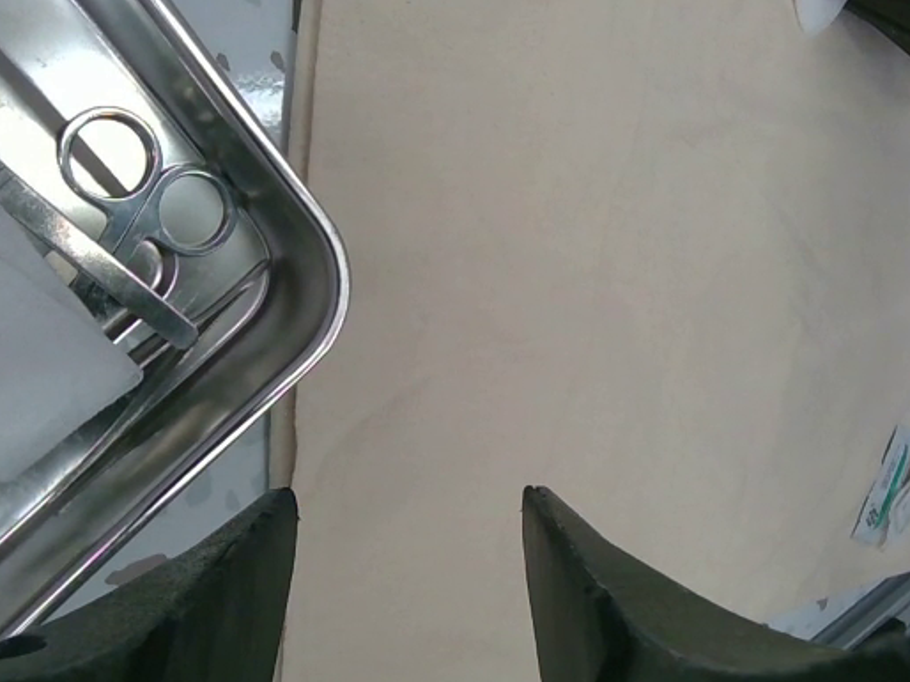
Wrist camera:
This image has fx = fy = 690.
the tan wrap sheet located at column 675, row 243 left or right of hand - right
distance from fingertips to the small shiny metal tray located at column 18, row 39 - 15.9cm
